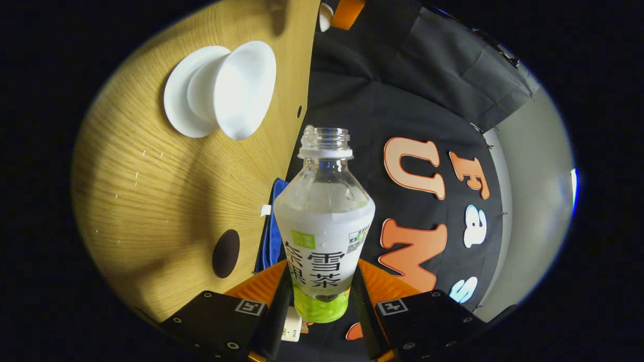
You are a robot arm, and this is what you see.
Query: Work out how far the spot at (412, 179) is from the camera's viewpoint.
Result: 61.5 cm
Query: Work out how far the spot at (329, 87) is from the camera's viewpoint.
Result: 75.1 cm
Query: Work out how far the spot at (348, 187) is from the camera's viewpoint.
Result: 8.4 cm
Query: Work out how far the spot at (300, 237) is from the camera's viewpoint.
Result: 7.5 cm
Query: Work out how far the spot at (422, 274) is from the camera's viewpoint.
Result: 46.7 cm
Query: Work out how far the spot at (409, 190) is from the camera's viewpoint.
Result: 59.8 cm
